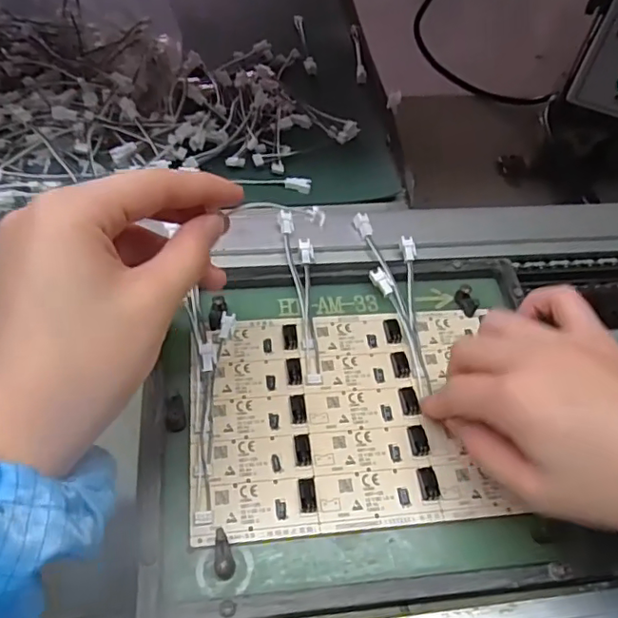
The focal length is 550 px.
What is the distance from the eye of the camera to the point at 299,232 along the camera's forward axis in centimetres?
37.7

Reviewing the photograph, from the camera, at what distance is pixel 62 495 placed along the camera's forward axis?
0.580 ft

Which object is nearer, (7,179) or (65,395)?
(65,395)

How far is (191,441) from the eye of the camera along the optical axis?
0.989 ft

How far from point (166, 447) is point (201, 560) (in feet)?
0.200

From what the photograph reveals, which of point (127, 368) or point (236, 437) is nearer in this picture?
point (127, 368)

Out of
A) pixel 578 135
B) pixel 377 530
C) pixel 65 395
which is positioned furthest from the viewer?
pixel 578 135

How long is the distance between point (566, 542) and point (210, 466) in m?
0.190

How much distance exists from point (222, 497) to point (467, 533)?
0.129 metres

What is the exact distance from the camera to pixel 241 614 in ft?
0.812

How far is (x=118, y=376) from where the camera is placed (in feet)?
0.630

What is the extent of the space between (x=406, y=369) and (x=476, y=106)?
468 millimetres

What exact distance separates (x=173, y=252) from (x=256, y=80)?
1.015 ft

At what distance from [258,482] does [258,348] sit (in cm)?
8.2

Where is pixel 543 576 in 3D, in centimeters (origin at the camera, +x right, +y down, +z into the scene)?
(11.4, 13.0, 26.7)

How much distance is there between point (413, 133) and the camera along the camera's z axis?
28.66 inches

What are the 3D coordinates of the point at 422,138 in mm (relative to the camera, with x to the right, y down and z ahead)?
(150, -226, 726)

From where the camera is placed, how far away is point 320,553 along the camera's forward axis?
0.275m

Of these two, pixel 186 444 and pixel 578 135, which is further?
pixel 578 135

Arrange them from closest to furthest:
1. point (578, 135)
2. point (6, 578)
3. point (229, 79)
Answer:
point (6, 578) < point (229, 79) < point (578, 135)

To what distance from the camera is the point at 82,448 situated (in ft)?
0.625

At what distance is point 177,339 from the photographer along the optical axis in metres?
0.332

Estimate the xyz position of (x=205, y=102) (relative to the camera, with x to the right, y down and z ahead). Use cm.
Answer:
(-8.3, -16.6, 44.2)
